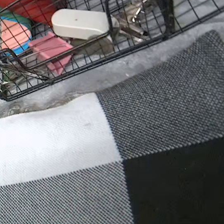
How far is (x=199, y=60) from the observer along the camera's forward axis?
28.0 centimetres

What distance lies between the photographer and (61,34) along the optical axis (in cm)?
31.3

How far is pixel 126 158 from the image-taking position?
0.250 m

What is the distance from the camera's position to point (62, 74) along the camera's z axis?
0.325 m

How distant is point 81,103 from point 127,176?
0.082 meters

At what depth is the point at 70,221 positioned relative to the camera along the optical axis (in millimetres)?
234

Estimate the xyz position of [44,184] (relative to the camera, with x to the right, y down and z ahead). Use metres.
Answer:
(-0.059, 0.062, 0.253)

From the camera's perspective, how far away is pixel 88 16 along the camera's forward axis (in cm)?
30.8

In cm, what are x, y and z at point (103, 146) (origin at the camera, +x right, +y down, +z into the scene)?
(-0.8, 2.8, 26.0)

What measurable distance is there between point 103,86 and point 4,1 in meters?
0.143

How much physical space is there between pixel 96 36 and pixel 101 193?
146 mm

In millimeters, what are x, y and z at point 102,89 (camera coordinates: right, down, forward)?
(-12, -22, 315)

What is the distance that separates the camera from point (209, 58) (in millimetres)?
274

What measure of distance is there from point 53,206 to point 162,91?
0.130 meters

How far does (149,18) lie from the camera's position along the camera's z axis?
32.3cm

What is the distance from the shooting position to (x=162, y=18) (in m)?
0.318
